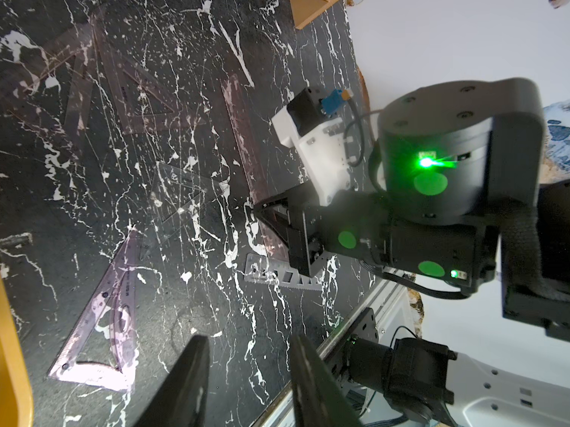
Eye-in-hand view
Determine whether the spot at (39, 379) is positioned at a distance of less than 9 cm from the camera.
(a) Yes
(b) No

b

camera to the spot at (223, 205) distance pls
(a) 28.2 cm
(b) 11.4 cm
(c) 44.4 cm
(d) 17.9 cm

a

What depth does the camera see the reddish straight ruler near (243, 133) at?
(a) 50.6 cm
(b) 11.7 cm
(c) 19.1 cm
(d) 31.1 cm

d

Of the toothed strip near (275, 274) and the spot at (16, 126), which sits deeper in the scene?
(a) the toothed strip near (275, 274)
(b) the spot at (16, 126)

a

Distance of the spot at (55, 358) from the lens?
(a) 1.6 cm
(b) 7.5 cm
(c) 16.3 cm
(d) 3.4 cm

c

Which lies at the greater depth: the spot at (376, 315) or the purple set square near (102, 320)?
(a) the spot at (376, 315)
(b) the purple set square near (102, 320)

a

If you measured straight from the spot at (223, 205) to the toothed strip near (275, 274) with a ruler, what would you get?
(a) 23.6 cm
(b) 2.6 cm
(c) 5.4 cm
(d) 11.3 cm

d

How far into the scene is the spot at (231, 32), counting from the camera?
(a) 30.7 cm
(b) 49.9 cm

a

